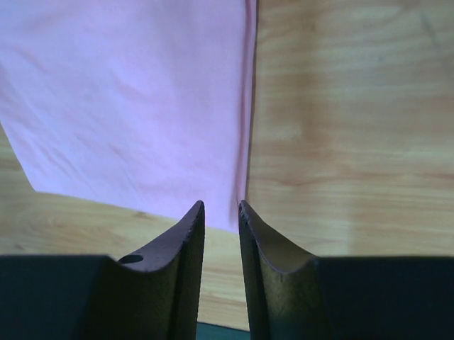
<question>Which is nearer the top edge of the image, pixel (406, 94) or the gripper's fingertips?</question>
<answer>Pixel (406, 94)</answer>
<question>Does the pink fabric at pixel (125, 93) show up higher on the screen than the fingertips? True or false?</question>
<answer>True</answer>
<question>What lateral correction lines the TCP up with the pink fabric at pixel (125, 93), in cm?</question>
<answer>Left: 7.2 centimetres</answer>
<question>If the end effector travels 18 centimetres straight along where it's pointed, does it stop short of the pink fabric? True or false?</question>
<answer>False</answer>
